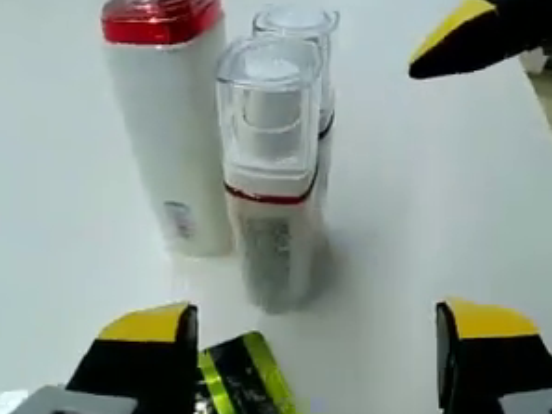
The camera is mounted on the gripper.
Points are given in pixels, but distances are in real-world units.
[request] Based on this photo, what's the distance between the spot at pixel (x=67, y=8) and the spot at pixel (x=341, y=62)? Tell me briefly.
[reply] About 43.4 centimetres.
[request] How far is the spot at pixel (x=307, y=162) from the spot at pixel (x=424, y=114)? Tell me briefly.
[reply] approx 20.8 centimetres
[request] Of the two, the spot at pixel (x=380, y=398) and the spot at pixel (x=486, y=296), which is closest to the camera? Tell me briefly.
[reply] It looks like the spot at pixel (x=380, y=398) is nearer.
[request] Judging from the image, how far is the spot at pixel (x=380, y=398) from the spot at pixel (x=88, y=368)? Tell me briefly.
[reply] Approximately 12.2 centimetres.
[request] The spot at pixel (x=307, y=162) closer than 8.5 centimetres to the lens? Return a boolean.
[reply] False
